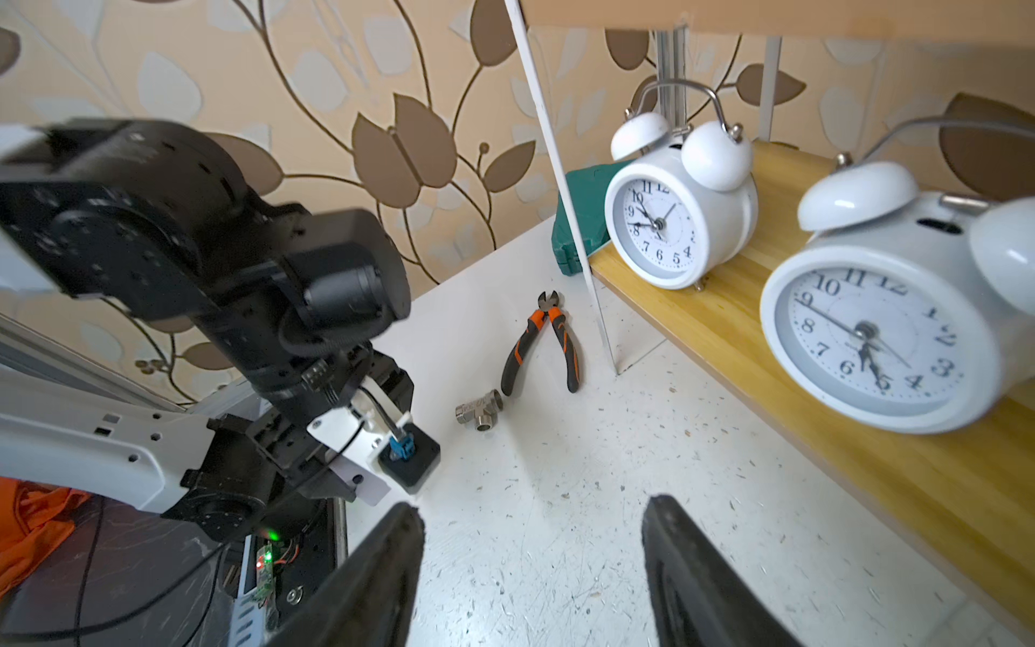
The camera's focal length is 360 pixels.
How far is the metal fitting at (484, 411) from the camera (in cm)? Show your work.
Real size ≈ 5.4 cm
Edges: (461, 423), (502, 403)
Size in the image = sqrt((502 - 461)^2 + (423 - 403)^2) = 46 px
Distance = focal length * real size / size in the image = 360 * 5.4 / 46 = 42.3 cm
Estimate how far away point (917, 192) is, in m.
0.130
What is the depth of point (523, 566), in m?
0.323
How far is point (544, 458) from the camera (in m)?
0.377
